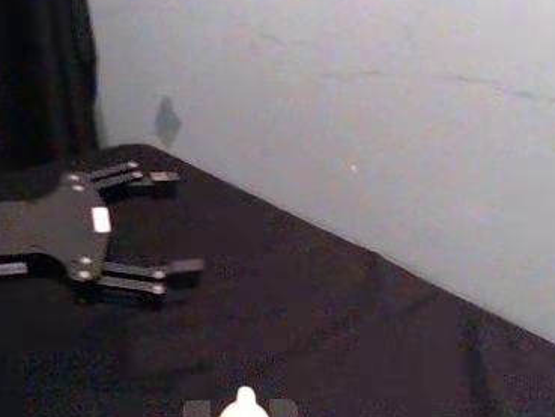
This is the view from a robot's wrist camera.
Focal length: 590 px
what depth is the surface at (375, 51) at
20.4 inches.

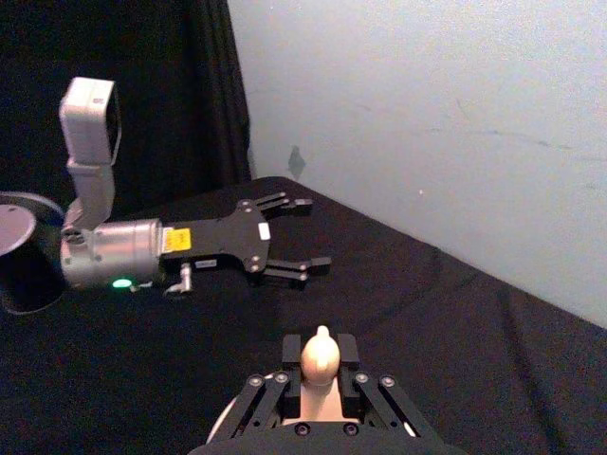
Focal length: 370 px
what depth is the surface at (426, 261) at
20.2 inches.

